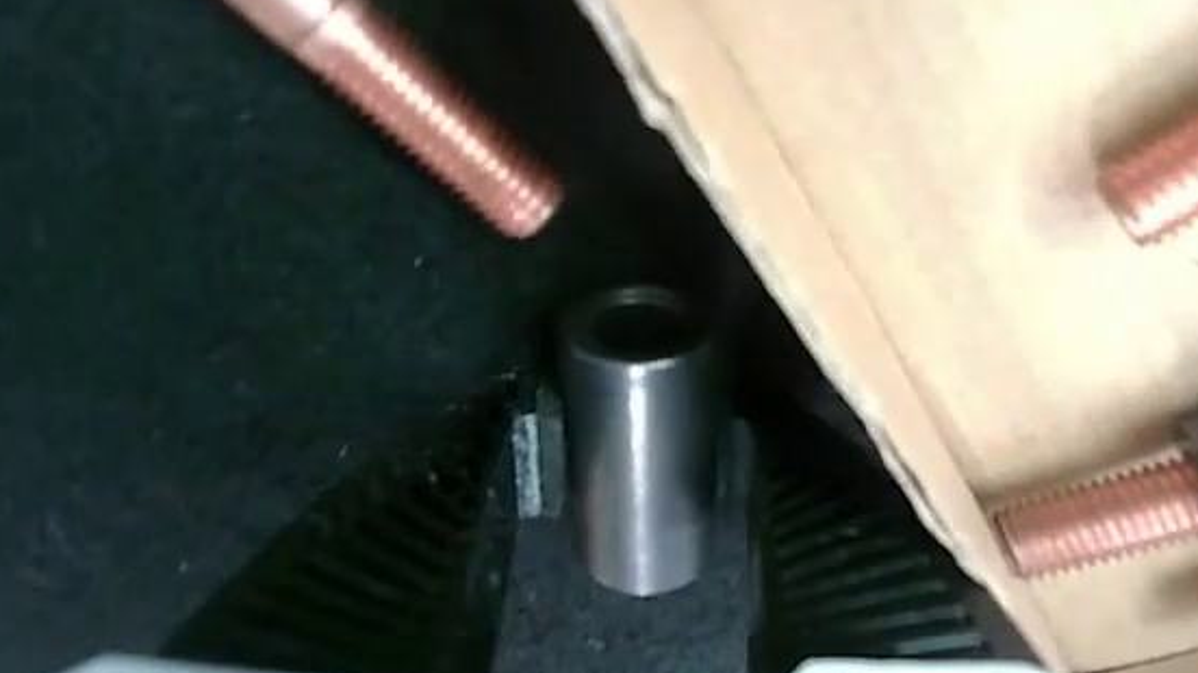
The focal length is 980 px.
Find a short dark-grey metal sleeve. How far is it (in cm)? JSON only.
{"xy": [639, 409], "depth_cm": 11.1}
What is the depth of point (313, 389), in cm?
12.8
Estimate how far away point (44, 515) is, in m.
0.139
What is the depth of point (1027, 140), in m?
0.110
